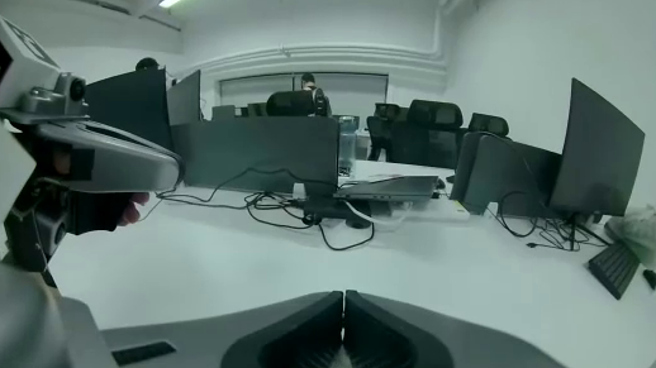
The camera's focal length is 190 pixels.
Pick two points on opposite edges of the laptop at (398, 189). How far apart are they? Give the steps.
Actual size ~ 25.8 cm
Opposite edges: (340, 189), (435, 189)
Apparent size = 435 - 340 = 95 px
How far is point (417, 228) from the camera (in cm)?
48.8
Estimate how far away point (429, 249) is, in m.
0.410
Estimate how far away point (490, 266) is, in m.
0.356
